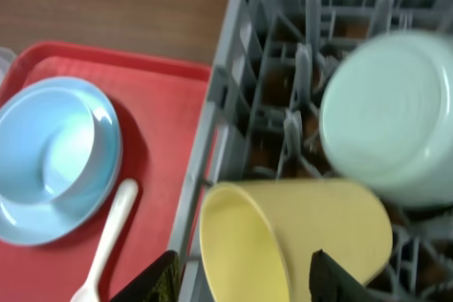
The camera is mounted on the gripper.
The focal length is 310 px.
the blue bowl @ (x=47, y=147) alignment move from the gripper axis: Left: 9 inches, down: 3 inches
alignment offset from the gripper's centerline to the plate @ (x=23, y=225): Left: 9 inches, down: 5 inches
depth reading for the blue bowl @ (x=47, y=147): 14 inches
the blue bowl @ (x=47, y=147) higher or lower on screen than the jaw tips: Higher
